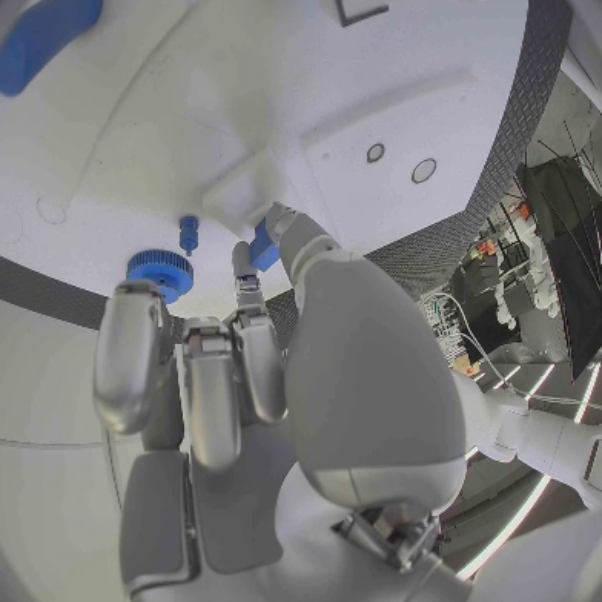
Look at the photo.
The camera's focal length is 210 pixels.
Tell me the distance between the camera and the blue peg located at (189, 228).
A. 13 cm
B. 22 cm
A.
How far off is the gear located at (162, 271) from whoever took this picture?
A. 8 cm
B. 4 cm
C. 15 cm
C.
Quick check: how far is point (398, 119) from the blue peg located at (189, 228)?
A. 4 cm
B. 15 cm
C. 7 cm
B.
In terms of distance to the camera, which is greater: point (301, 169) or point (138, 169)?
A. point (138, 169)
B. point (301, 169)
B.
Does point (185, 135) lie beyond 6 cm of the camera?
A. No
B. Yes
B.
